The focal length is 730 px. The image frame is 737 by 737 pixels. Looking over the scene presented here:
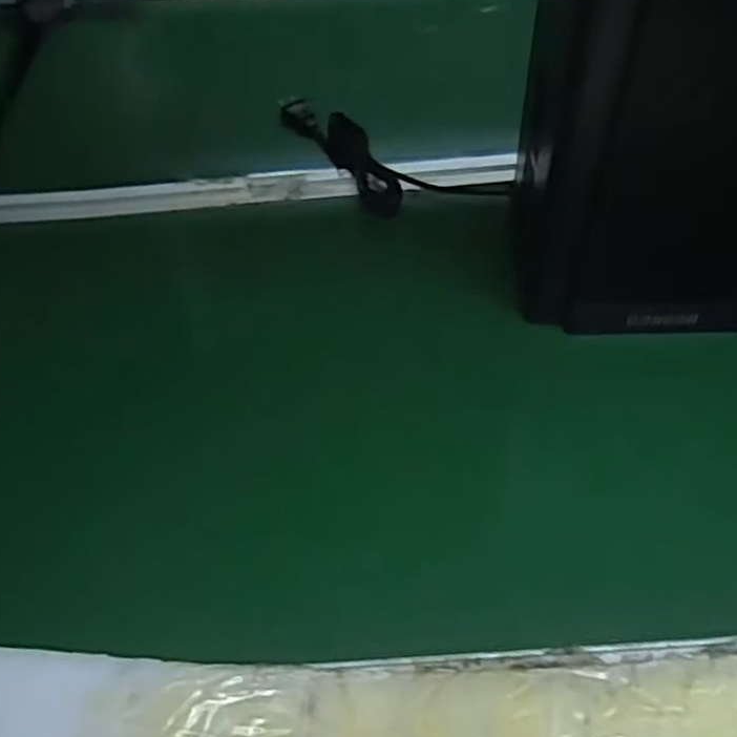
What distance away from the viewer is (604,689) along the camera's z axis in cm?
38.4

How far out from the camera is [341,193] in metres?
0.66

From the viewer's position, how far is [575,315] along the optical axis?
540mm

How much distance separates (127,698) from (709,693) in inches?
11.83

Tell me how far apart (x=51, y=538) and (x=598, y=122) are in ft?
1.83

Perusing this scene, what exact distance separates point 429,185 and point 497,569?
15.73 inches

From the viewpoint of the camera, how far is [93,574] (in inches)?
26.50

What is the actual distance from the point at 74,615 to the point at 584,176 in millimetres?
572

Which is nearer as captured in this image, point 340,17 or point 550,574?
point 550,574

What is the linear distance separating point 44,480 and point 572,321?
46.8cm

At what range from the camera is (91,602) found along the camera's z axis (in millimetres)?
673

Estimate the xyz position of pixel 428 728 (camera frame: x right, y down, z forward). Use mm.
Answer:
(30, 181, 373)

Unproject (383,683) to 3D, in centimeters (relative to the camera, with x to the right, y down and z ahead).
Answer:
(0.8, 16.7, 39.2)

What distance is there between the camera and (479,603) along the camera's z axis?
0.76 m

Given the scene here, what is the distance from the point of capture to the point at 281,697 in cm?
38.3

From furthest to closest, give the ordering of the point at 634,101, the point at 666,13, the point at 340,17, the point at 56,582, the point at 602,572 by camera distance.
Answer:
the point at 340,17 > the point at 602,572 > the point at 56,582 > the point at 634,101 > the point at 666,13

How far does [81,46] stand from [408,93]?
413mm

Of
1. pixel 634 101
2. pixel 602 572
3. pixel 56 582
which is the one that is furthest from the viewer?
pixel 602 572

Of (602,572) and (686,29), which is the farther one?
(602,572)

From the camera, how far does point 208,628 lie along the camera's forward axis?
0.72 m

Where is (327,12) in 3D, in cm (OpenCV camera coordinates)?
(-5.1, -43.4, 87.5)

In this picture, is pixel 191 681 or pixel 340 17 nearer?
pixel 191 681

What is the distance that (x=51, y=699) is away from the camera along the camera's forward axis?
15.34 inches
